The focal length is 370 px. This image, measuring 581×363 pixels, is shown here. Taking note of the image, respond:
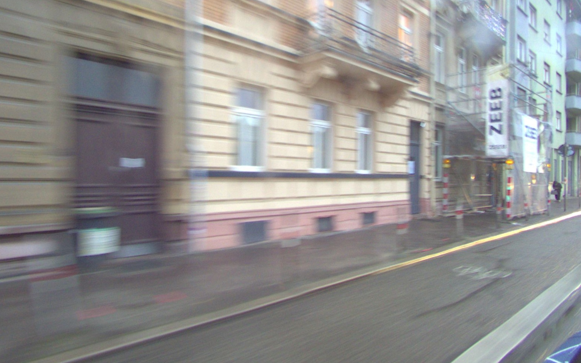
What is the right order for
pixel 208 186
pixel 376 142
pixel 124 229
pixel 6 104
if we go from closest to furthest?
pixel 6 104, pixel 124 229, pixel 208 186, pixel 376 142

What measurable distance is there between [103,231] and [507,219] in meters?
12.9

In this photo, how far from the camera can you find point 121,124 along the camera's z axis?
20.6 ft

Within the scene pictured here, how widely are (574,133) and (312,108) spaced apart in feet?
97.4

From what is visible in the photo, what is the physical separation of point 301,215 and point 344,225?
65.6 inches

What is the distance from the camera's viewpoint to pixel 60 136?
215 inches

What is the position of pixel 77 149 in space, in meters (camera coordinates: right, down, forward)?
(-3.46, -0.49, 5.80)

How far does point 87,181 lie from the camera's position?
19.4 ft

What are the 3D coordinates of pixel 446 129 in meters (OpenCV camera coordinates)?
(6.14, -1.99, 15.41)

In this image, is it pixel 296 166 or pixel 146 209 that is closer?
pixel 146 209

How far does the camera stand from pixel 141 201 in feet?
21.6

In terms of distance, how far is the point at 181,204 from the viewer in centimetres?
690

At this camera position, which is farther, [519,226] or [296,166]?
[519,226]

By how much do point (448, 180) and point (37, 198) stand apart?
1347cm

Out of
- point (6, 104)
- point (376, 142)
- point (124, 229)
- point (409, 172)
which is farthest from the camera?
point (409, 172)

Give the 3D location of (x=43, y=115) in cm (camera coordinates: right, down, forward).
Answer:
(-365, -94, 524)

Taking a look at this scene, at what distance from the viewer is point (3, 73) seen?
4.86m

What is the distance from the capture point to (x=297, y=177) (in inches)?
362

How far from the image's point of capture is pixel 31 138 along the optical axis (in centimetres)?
512

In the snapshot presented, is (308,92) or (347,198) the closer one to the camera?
(308,92)

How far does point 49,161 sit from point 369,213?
8.54m

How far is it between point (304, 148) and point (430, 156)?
732cm

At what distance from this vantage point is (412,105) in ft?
43.0
